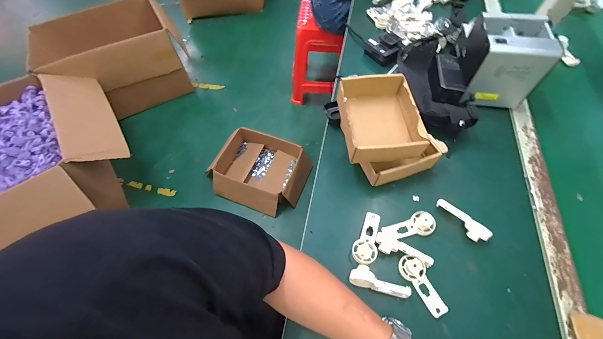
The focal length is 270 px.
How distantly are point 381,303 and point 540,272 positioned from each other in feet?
0.868

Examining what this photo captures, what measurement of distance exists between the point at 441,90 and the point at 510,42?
5.39 inches

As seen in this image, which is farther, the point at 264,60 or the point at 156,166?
the point at 264,60

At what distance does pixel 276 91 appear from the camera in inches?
69.09

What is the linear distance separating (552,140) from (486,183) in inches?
9.21

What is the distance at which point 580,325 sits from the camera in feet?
1.259

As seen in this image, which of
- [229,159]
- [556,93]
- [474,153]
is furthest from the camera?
[229,159]

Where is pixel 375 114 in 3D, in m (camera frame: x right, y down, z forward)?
(0.150, -0.111, 0.542)

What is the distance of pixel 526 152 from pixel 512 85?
0.140 metres

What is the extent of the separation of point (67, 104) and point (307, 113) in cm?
112.5

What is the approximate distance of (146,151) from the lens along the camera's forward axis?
1.439 metres

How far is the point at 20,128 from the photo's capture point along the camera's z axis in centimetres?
106.9

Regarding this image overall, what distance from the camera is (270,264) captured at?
35.6cm

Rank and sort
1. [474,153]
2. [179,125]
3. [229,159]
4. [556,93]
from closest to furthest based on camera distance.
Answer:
[474,153] → [556,93] → [229,159] → [179,125]

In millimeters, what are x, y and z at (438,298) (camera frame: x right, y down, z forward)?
(213, 202, 416)

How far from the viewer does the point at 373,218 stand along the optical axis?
1.560ft

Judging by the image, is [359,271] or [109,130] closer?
[359,271]

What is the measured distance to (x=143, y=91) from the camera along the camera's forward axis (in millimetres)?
1463

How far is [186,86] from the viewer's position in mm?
1619

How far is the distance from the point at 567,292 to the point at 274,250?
18.19 inches

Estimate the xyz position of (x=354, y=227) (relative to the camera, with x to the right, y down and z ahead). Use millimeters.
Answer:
(97, 107, 489)

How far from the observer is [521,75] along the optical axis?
52.0 centimetres
